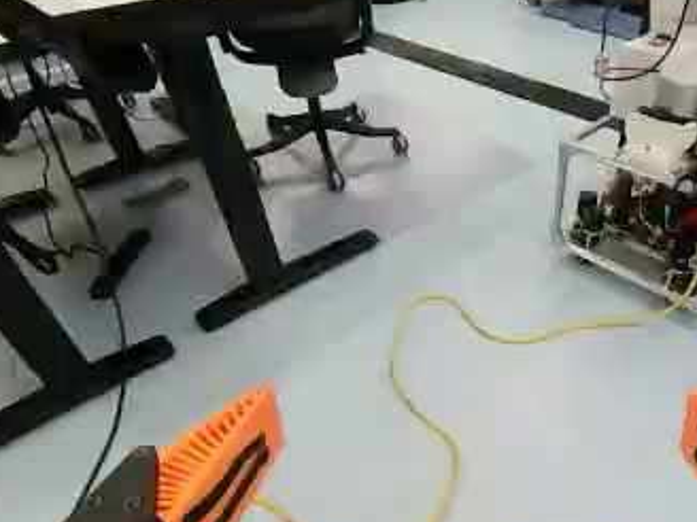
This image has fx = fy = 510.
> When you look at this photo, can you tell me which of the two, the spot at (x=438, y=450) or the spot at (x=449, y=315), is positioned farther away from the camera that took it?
the spot at (x=449, y=315)
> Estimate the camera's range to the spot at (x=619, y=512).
88 centimeters
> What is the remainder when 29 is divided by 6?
The remainder is 5.
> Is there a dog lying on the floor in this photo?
No, there is not.
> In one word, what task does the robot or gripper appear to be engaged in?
Unclear
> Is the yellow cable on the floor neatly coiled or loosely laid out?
The yellow cable is loosely laid out in a winding line.
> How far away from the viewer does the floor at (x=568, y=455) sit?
99 centimeters
